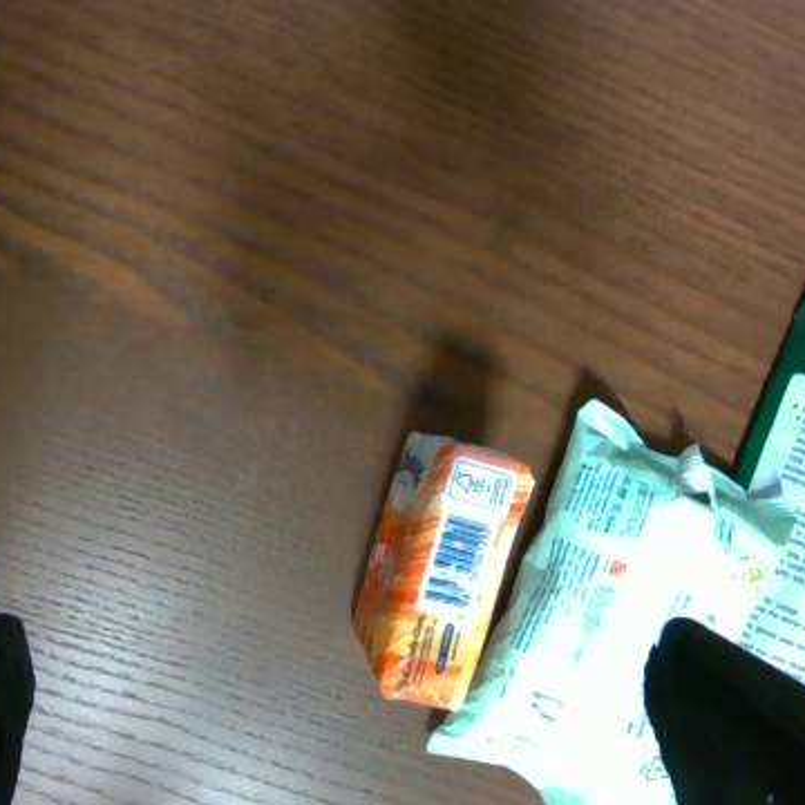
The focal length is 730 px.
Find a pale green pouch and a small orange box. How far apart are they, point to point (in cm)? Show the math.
Pale green pouch: pixel (658, 548), depth ~ 23.4 cm
Small orange box: pixel (459, 490), depth ~ 20.3 cm
Difference in the image plane ~ 7.3 cm
Depth difference = 23.4 - 20.3 = 3.1 cm
Distance = sqrt(difference in the image plane**2 + depth difference**2) = sqrt(7.3**2 + 3.1**2) = 7.9 cm
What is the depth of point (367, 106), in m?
0.251
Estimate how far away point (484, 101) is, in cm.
25.5
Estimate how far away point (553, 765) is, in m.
0.242
